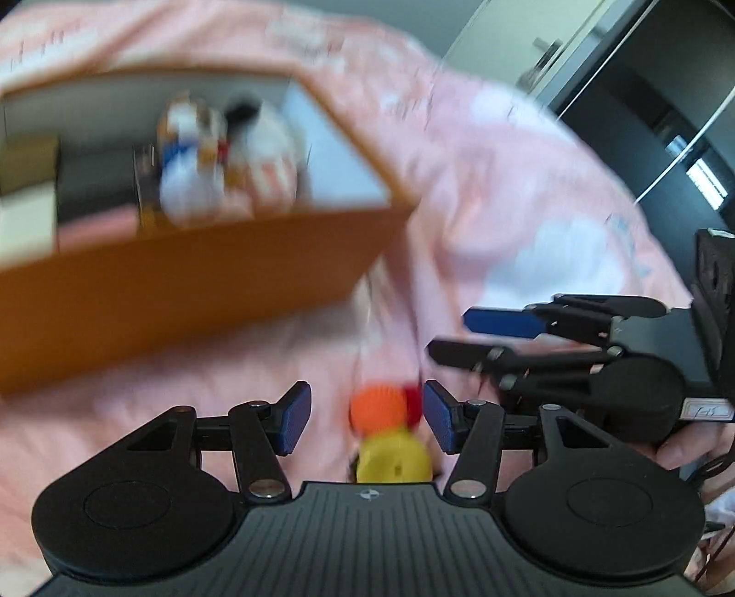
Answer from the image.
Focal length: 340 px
Which one's further back, pixel (498,60) or pixel (525,363)?
[a] pixel (498,60)
[b] pixel (525,363)
Answer: a
Find the depth of pixel (568,260).
[a] 27.2 centimeters
[b] 12.8 centimeters
[c] 18.6 centimeters
[d] 39.6 centimeters
Answer: a
distance camera pixel (335,431)
[a] 15.2 centimeters
[b] 10.2 centimeters
[c] 6.8 centimeters
[d] 22.8 centimeters
Answer: d
How far back from the lens is pixel (292,197)?
[a] 7.0 centimeters
[b] 14.0 centimeters
[c] 27.9 centimeters
Answer: c
Checking: how far is pixel (445,38) from my camera right now?
[a] 93.7 centimeters
[b] 27.0 centimeters
[c] 50.3 centimeters
[d] 174.5 centimeters
Answer: d
Pixel (333,185) — depth?
[a] 27.1 centimeters
[b] 17.0 centimeters
[c] 68.5 centimeters
[d] 43.1 centimeters
Answer: a
How long would a straight line from pixel (292,197) to pixel (335,431) be?
[a] 5.5 centimeters
[b] 19.2 centimeters
[c] 10.3 centimeters
[d] 2.9 centimeters
Answer: b
